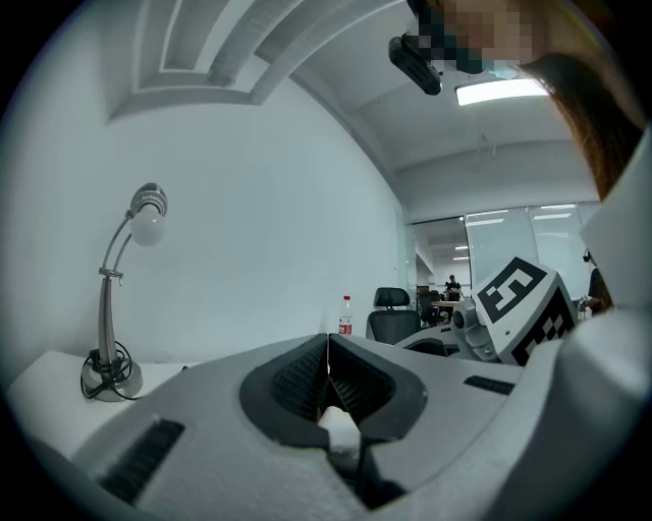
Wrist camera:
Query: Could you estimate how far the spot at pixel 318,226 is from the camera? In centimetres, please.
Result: 78.2
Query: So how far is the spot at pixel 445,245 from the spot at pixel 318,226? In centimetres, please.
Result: 344.3
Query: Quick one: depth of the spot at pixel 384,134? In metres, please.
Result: 1.890
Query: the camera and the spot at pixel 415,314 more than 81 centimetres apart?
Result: yes
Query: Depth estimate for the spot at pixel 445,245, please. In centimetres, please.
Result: 292.7
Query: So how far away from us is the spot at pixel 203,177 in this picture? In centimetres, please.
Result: 39.3
